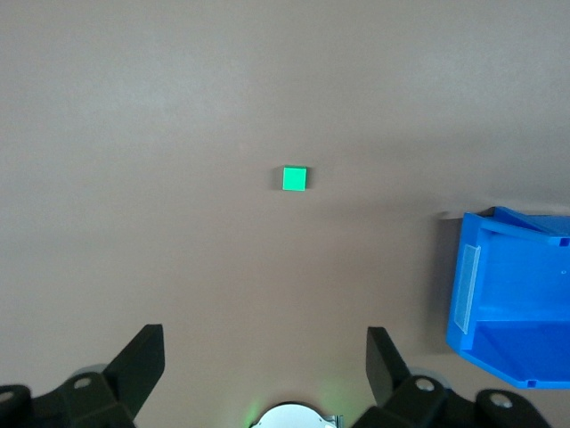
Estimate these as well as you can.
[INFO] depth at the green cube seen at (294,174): 21in
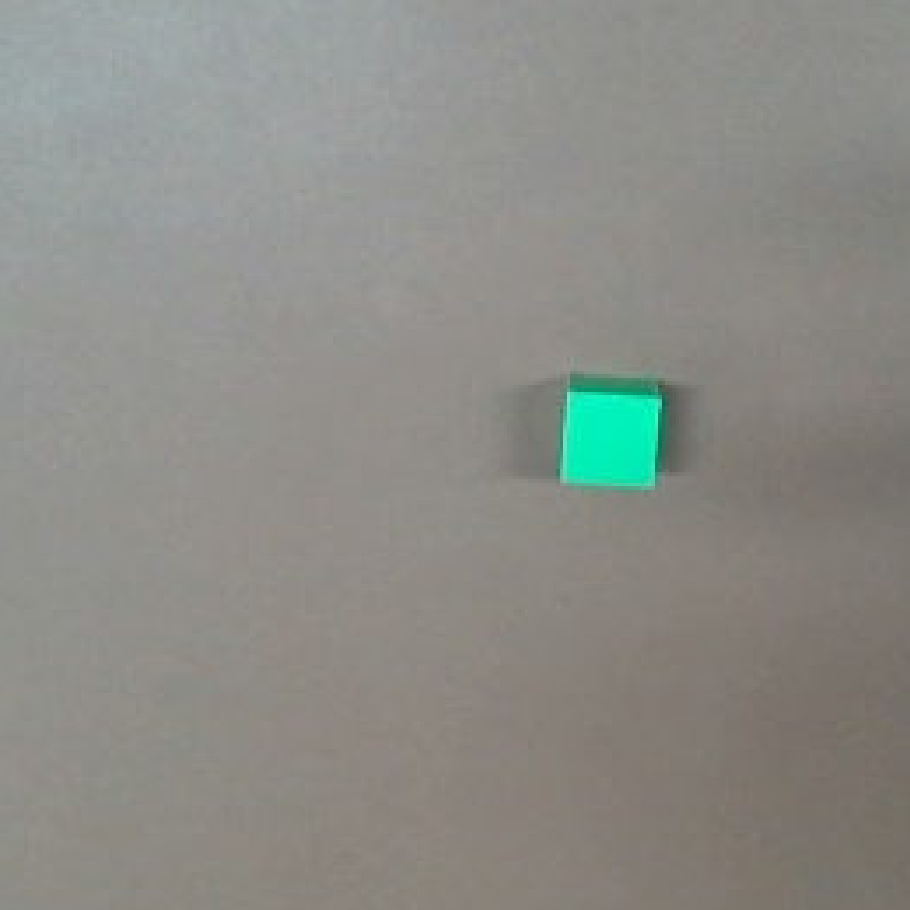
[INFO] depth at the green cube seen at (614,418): 20in
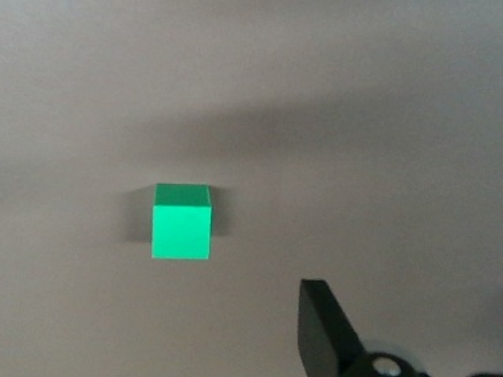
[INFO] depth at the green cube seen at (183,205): 12in
